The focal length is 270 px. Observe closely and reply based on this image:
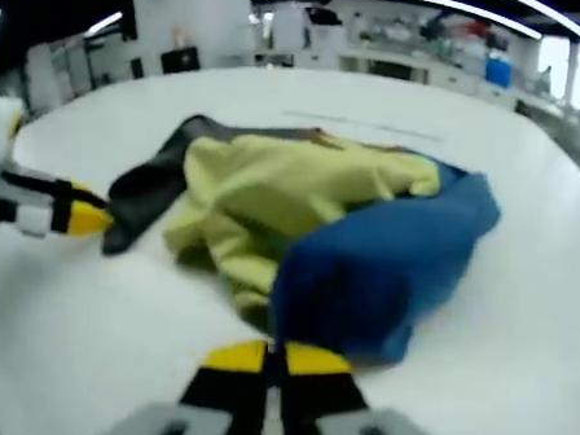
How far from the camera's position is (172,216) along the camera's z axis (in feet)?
0.76

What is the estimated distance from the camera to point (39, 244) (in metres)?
0.20

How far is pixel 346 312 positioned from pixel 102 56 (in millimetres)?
6331

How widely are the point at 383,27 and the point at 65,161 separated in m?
6.45

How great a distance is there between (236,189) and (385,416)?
0.14 metres

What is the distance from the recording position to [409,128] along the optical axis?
423mm

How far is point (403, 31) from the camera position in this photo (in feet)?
14.75

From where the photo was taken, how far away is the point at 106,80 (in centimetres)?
416.3

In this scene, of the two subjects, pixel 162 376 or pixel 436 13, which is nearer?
pixel 162 376

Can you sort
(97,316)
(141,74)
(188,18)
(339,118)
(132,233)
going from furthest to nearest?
(141,74) → (188,18) → (339,118) → (132,233) → (97,316)

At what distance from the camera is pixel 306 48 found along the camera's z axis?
2.13 metres

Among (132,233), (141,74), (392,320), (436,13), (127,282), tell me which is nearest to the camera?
(392,320)

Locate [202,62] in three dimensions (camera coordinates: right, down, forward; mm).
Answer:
(-849, -1558, 2310)

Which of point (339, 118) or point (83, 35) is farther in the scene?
point (83, 35)

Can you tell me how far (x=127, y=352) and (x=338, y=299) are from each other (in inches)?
5.01

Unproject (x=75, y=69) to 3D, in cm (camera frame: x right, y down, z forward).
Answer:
(-430.8, -306.9, 364.2)

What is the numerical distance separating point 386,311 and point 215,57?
2994 mm

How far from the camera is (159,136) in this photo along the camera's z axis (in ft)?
1.35

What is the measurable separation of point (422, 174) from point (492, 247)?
0.316 ft

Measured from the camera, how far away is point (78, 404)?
0.09 meters

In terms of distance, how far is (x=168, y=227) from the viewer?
0.584 feet

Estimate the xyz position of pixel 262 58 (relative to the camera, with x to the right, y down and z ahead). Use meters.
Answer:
(-0.284, -1.795, 2.696)

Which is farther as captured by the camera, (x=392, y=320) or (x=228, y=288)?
(x=228, y=288)
